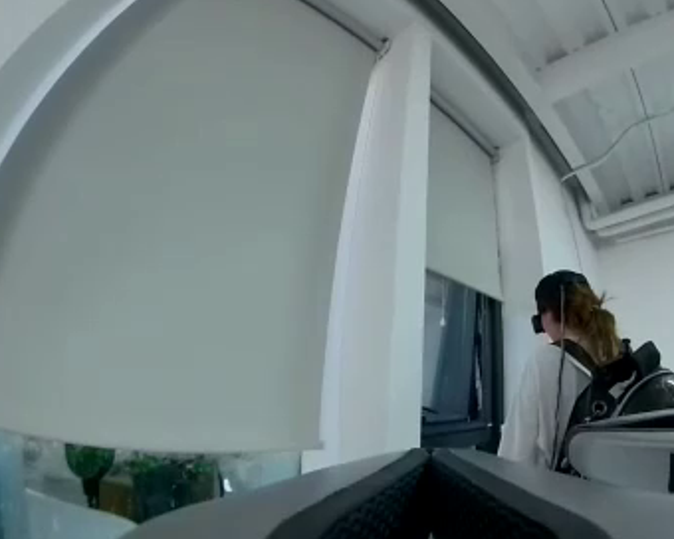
Can you tell how far the spot at x=199, y=421 is from the camera?
A: 268 mm
B: 499 mm
C: 929 mm
B
How much distance separates the camera from the spot at x=673, y=143?
A: 2406 mm
B: 10173 mm
C: 4947 mm
D: 1170 mm
D
The spot at x=274, y=211: more than 1000 mm from the lens or not?
A: Yes
B: No
B
What distance is there between the spot at x=669, y=316 and the spot at x=199, y=421?
A: 769 mm
B: 2816 mm
C: 402 mm
D: 1471 mm
B
